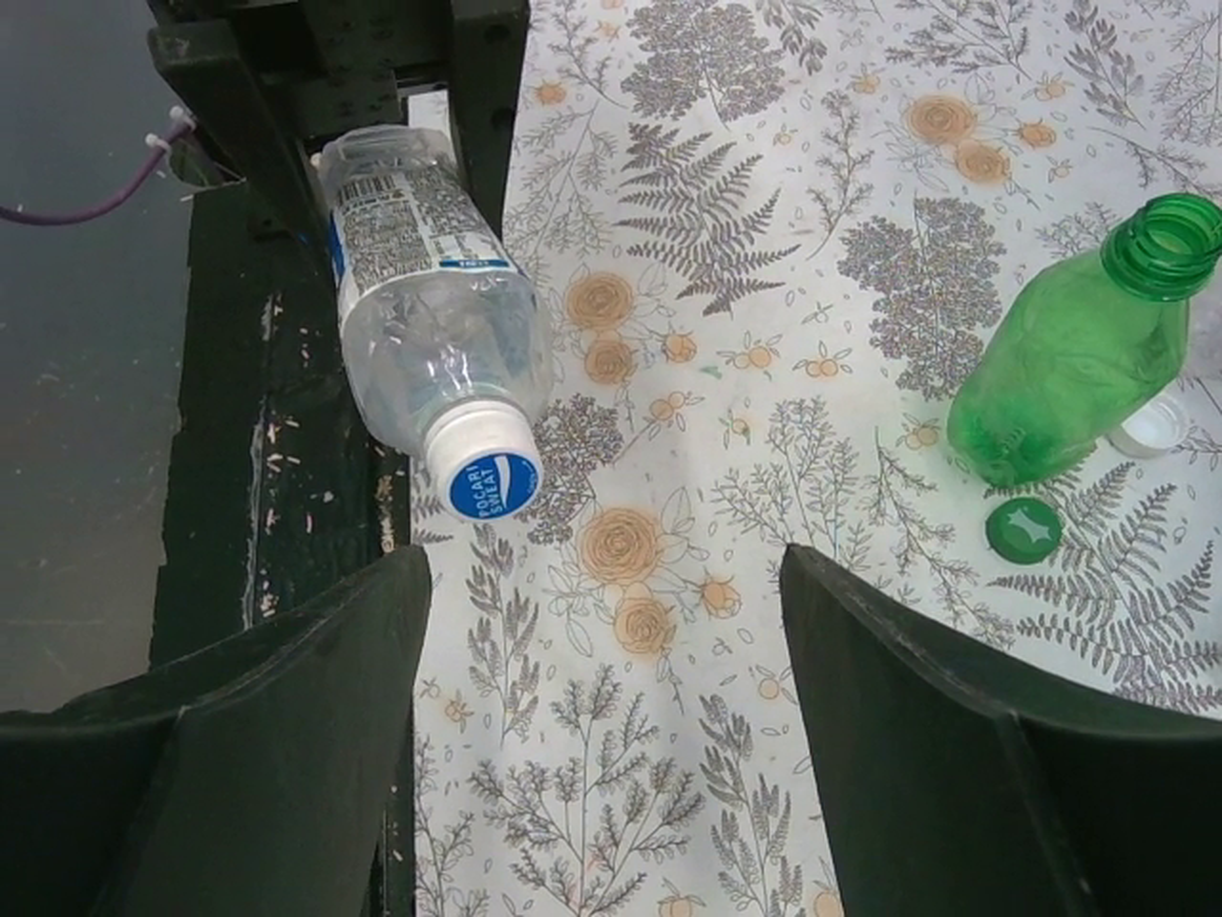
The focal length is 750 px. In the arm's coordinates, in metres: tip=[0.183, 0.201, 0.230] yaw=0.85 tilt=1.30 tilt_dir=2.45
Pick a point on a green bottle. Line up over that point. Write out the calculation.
Green bottle: at (1093, 339)
Spot straight below the gripper: (662, 702)
Error right in the picture ≈ 0.158 m
Error up in the picture ≈ 0.103 m
Picture right, in the arm's axes = (cos(yaw), sin(yaw)) = (cos(0.85), sin(0.85)) = (0.660, 0.751)
Picture up, in the arm's axes = (-sin(yaw), cos(yaw)) = (-0.751, 0.660)
Move = error right × picture right + error up × picture up = 0.158 × (0.660, 0.751) + 0.103 × (-0.751, 0.660) = (0.027, 0.187) m
Goal = tip + move = (0.183, 0.201) + (0.027, 0.187) = (0.210, 0.388) m
Distance to move = √(0.027² + 0.187²) = 0.189 m
Lined up before the move (within 0.02 m)? 0.189 ≥ 0.02, so no
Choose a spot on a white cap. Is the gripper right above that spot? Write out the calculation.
White cap: at (482, 453)
Spot straight below the gripper: (662, 702)
Error right in the picture ≈ -0.036 m
Error up in the picture ≈ 0.039 m
Picture right, in the arm's axes = (cos(yaw), sin(yaw)) = (cos(0.85), sin(0.85)) = (0.660, 0.751)
Picture up, in the arm's axes = (-sin(yaw), cos(yaw)) = (-0.751, 0.660)
Move = error right × picture right + error up × picture up = -0.036 × (0.660, 0.751) + 0.039 × (-0.751, 0.660) = (-0.053, -0.001) m
Goal = tip + move = (0.183, 0.201) + (-0.053, -0.001) = (0.130, 0.200) m
Distance to move = √((-0.053)² + (-0.001)²) = 0.053 m
Lined up (within 0.02 m)? 0.053 ≥ 0.02, so no
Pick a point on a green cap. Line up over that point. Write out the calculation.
Green cap: at (1024, 526)
Spot straight below the gripper: (662, 702)
Error right in the picture ≈ 0.168 m
Error up in the picture ≈ 0.072 m
Picture right, in the arm's axes = (cos(yaw), sin(yaw)) = (cos(0.85), sin(0.85)) = (0.660, 0.751)
Picture up, in the arm's axes = (-sin(yaw), cos(yaw)) = (-0.751, 0.660)
Move = error right × picture right + error up × picture up = 0.168 × (0.660, 0.751) + 0.072 × (-0.751, 0.660) = (0.057, 0.174) m
Goal = tip + move = (0.183, 0.201) + (0.057, 0.174) = (0.240, 0.375) m
Distance to move = √(0.057² + 0.174²) = 0.183 m
Lined up before the move (within 0.02 m)? 0.183 ≥ 0.02, so no
